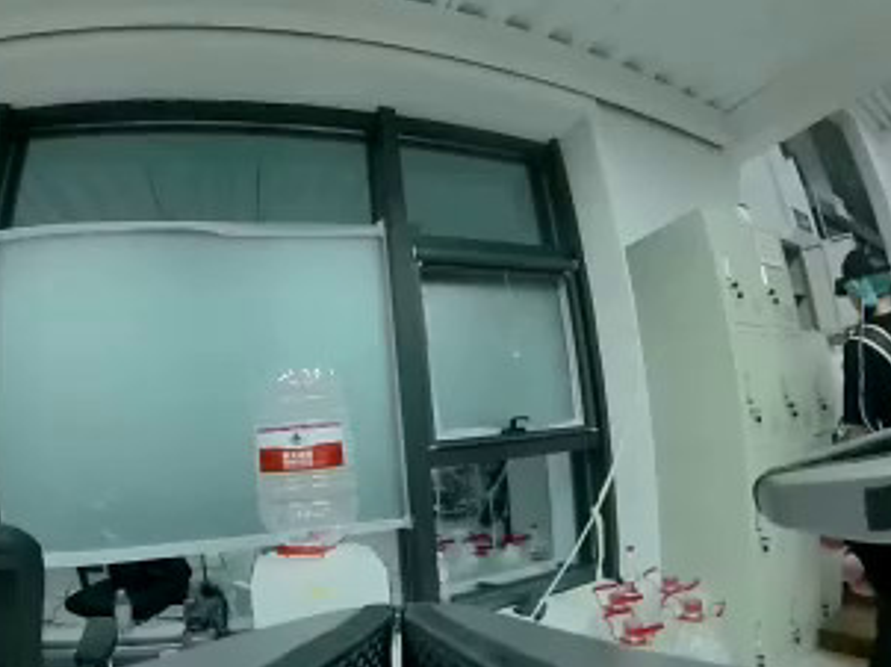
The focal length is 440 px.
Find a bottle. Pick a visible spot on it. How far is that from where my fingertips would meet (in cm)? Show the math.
Where the fingertips would meet: at (416, 596), depth ≈ 11.0 cm
Bottle: at (308, 479), depth ≈ 95.0 cm
Forward = object depth - fingertip depth = 95.0 - 11.0 = 84.0 cm
Right of the fingertips ≈ -17.6 cm
Down from the fingertips ≈ 13.8 cm
Distance = √(forward² + right² + down²) = √(84.0² + (-17.6)² + 13.8²) = 86.9 cm
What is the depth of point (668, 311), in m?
1.53
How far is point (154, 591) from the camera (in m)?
1.66
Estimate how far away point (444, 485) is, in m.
1.86
